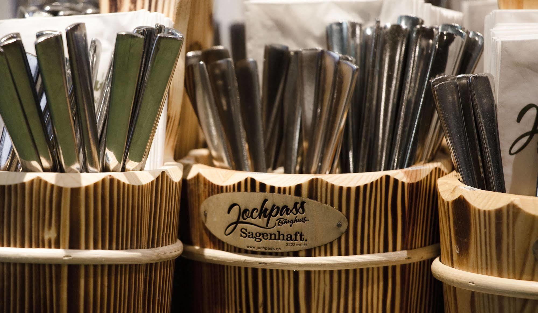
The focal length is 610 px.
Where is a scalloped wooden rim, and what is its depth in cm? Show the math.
Position in the image: (300, 179)
Edge pixels: (184, 172), (446, 172)
Apparent size = 446 - 184 = 262 px
Actual size ~ 16.2 cm
Depth = focal length * actual size / apparent size = 610 * 16.2 / 262 = 37.7 cm
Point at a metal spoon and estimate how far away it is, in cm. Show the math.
Position in the image: (370, 95)
Edge pixels: (365, 171), (376, 19)
Apparent size = sqrt((376 - 365)**2 + (171 - 19)**2) = 152 px
Actual size ~ 11.1 cm
Depth = focal length * actual size / apparent size = 610 * 11.1 / 152 = 44.5 cm
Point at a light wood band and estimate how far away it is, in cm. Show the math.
Position in the image: (311, 261)
Edge pixels: (184, 256), (438, 254)
Apparent size = sqrt((438 - 184)**2 + (256 - 254)**2) = 254 px
Actual size ~ 15.3 cm
Depth = focal length * actual size / apparent size = 610 * 15.3 / 254 = 36.7 cm
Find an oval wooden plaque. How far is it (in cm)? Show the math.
Position in the image: (271, 221)
Edge pixels: (200, 212), (346, 227)
Apparent size = sqrt((346 - 200)**2 + (227 - 212)**2) = 147 px
Actual size ~ 8.8 cm
Depth = focal length * actual size / apparent size = 610 * 8.8 / 147 = 36.5 cm
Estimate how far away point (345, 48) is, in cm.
46.5
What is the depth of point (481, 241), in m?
0.33
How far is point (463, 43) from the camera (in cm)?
42.2
